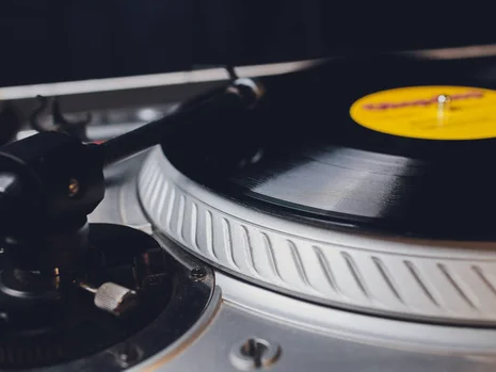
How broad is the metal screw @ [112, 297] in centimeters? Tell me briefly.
1 cm or so.
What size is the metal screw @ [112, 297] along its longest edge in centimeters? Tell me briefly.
I make the metal screw @ [112, 297] about 2 cm.
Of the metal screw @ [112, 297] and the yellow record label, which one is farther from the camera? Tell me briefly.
I think the yellow record label.
